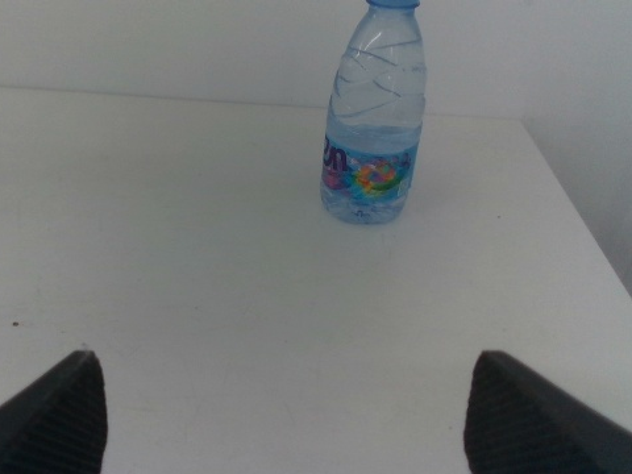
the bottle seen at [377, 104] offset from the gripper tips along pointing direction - 29 cm.
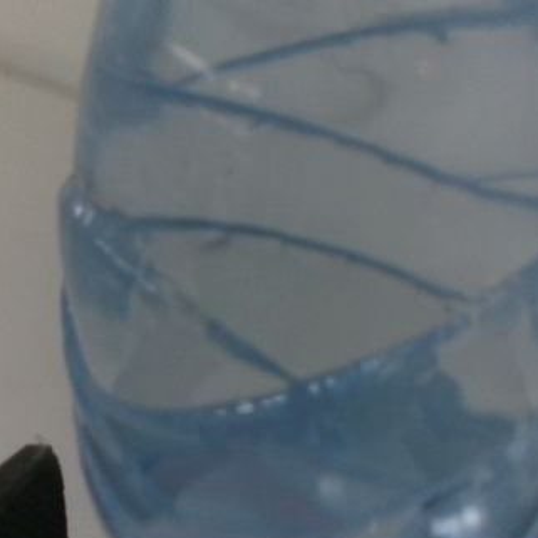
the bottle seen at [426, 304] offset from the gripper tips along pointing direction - 13 cm.
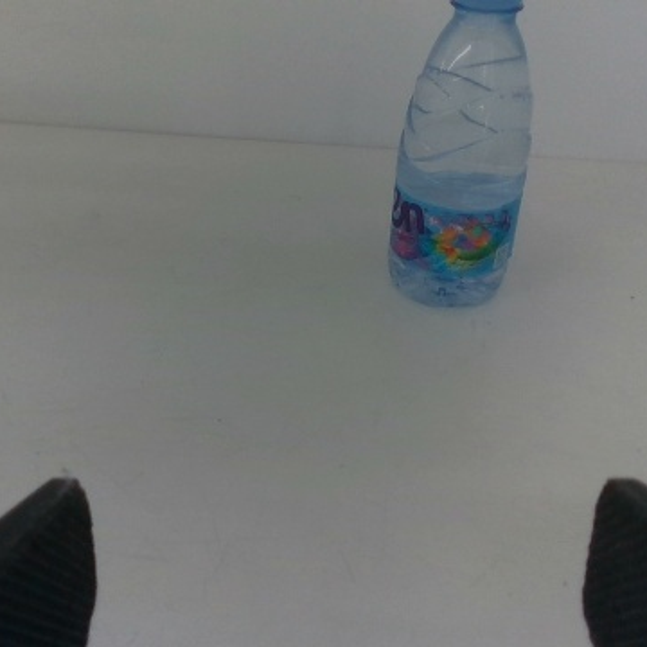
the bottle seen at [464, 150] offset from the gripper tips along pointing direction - 29 cm.
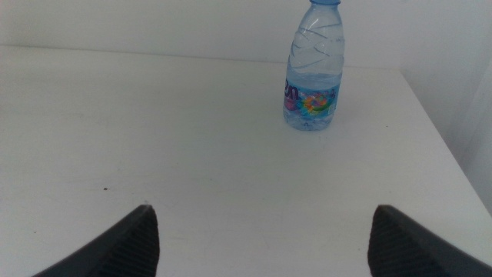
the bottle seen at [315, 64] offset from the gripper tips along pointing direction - 29 cm.
